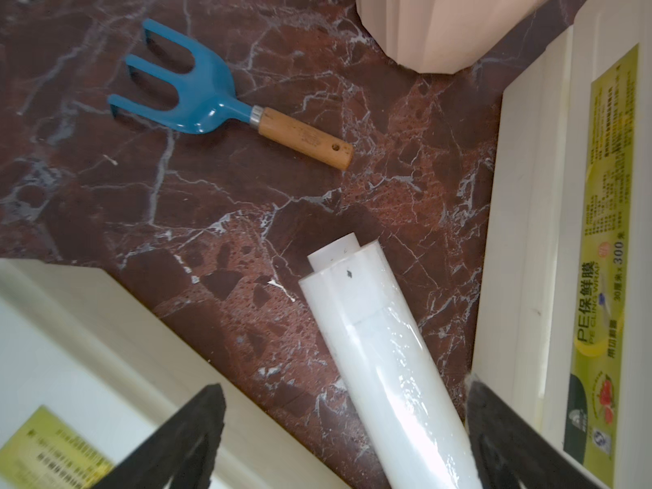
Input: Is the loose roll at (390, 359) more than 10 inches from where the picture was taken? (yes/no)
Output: no
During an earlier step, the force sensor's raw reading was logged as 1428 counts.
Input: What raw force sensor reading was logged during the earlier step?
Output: The logged raw force sensor reading was 1428 counts.
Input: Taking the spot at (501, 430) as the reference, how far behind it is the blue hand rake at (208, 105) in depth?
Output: 6.0 inches
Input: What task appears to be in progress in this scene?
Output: The gripper appears to be positioned to pick up or sort items on the tabletop.
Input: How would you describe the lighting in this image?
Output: Fairly dim, with some glossy reflections.
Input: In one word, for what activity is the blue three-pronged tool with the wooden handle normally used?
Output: Gardening
